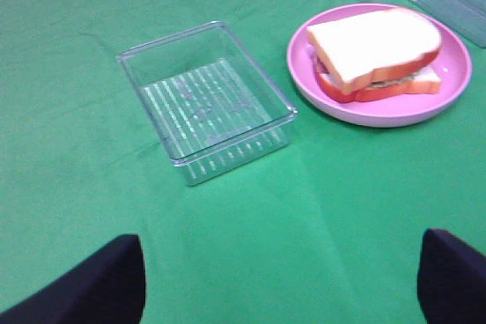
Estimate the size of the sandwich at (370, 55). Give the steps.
Real size ≈ 14.3 cm
Opposite edges: (312, 63), (440, 47)
Size in the image = √((440 - 312)² + (63 - 47)²) = 129 px
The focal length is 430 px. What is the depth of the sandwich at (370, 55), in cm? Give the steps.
Distance = focal length · real size / size in the image = 430 · 14.3 / 129 = 47.7 cm
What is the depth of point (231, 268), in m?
0.38
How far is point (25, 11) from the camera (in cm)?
65.9
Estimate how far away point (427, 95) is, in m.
0.51
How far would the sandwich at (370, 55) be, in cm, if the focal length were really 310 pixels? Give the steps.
Distance = focal length · real size / size in the image = 310 · 14.3 / 129 = 34.4 cm
